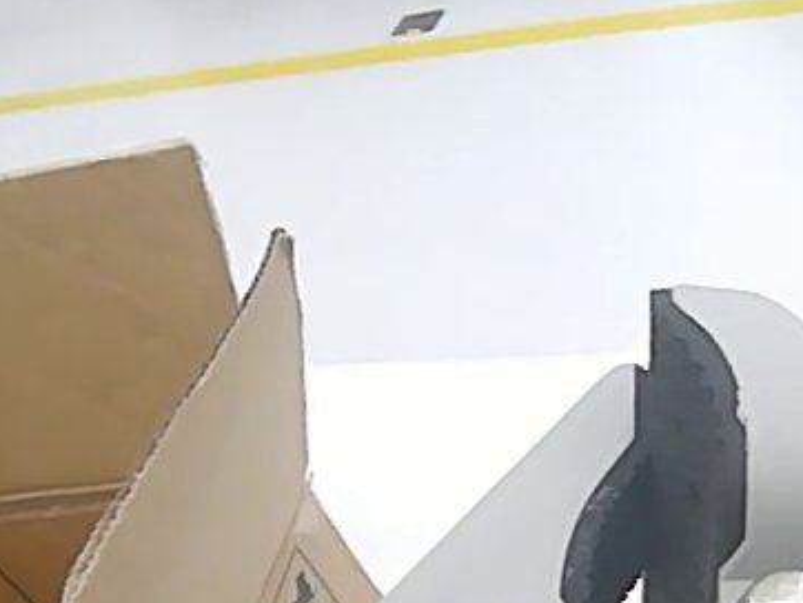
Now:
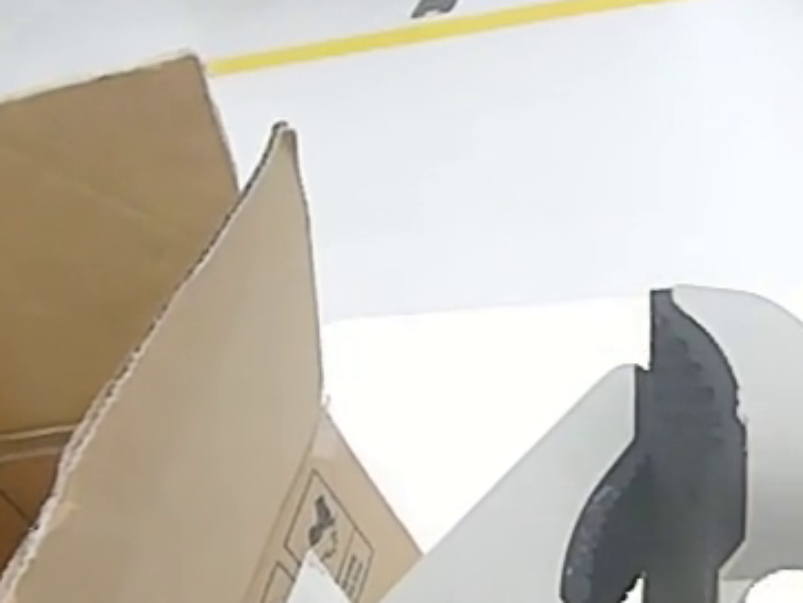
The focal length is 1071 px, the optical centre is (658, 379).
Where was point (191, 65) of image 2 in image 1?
[187, 152]
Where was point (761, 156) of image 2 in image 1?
[737, 188]
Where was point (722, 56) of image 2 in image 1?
[700, 86]
